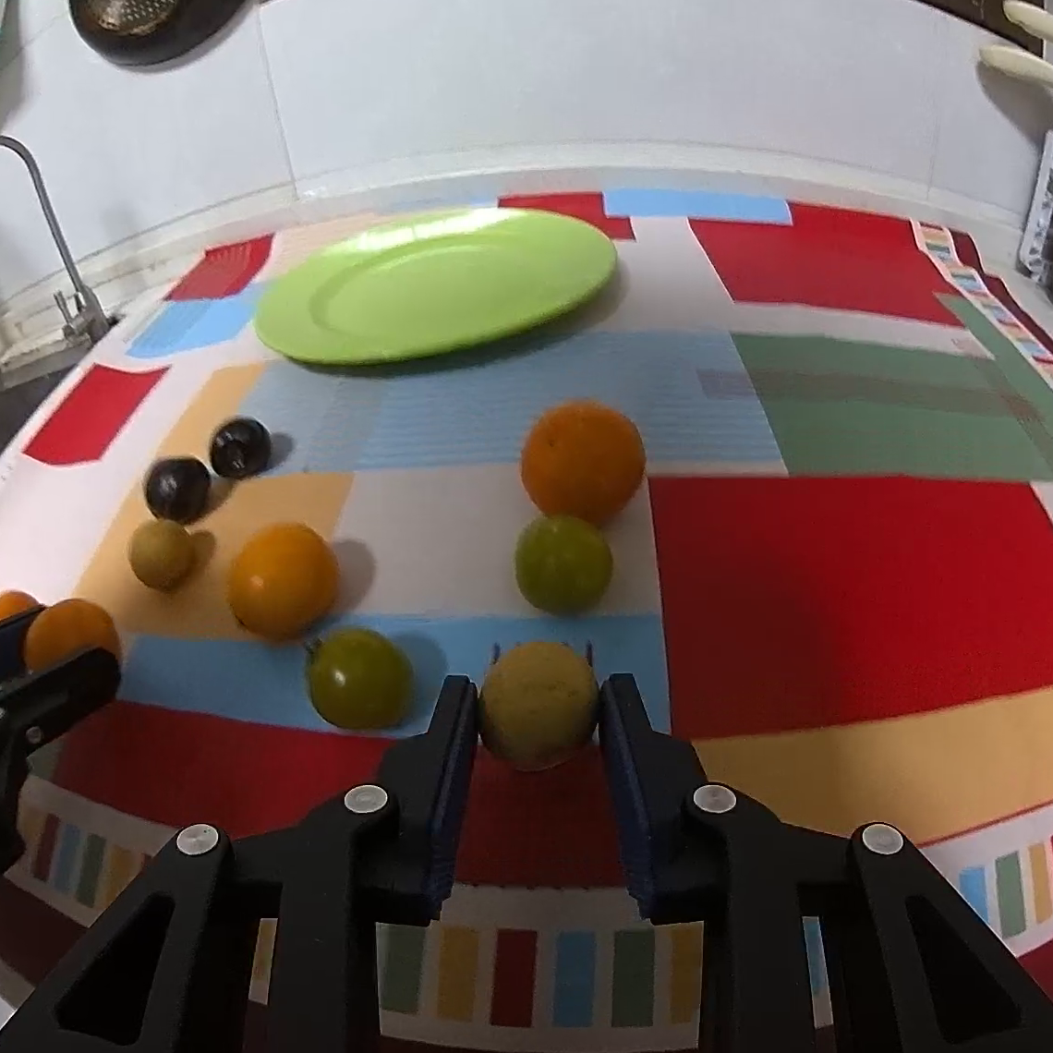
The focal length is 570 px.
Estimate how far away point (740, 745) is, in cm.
13.7
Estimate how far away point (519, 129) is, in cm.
38.0
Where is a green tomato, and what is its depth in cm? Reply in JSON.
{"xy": [357, 677], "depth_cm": 13.5}
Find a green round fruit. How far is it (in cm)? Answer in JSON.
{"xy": [562, 562], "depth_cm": 15.6}
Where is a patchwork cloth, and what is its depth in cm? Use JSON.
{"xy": [853, 568], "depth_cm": 17.1}
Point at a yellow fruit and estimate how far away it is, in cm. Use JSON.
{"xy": [539, 702], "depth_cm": 11.0}
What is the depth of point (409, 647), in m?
0.164
